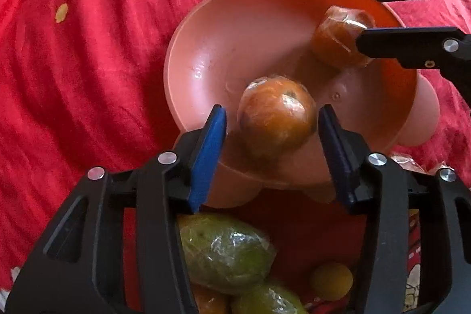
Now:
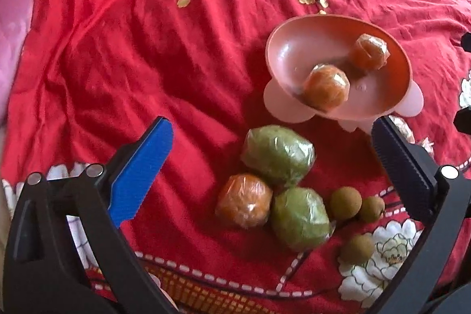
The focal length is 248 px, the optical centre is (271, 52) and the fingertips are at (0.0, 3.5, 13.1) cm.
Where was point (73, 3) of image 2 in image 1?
out of view
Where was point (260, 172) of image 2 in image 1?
[200, 285]
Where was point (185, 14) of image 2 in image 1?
[61, 34]
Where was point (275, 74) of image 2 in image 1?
[182, 118]
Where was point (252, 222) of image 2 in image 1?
out of view
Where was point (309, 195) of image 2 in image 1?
[275, 297]
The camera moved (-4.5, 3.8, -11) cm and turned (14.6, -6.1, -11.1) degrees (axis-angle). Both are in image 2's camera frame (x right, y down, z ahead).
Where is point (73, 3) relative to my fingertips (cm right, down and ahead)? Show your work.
Match in image 1: out of view, so can't triangulate
Depth by eye ~ 21.8 cm
Right of the camera ~ -23.2 cm
Down from the camera ~ -5.9 cm
Offset = (right, down, depth) - fingertips = (-23.2, -5.9, 21.8) - (0.0, 3.5, 13.1) = (-23.2, -9.4, 8.7) cm
Is that point where the fingertips would close? no
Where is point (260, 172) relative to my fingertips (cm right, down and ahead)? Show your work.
Match in image 1: (200, 285)
Lens distortion: too large to triangulate
Depth by eye ~ 16.2 cm
Right of the camera ~ -0.7 cm
Down from the camera ~ 8.5 cm
Offset = (right, down, depth) - fingertips = (-0.7, 8.5, 16.2) - (0.0, 3.5, 13.1) = (-0.7, 5.0, 3.1) cm
Is that point where the fingertips would close? no
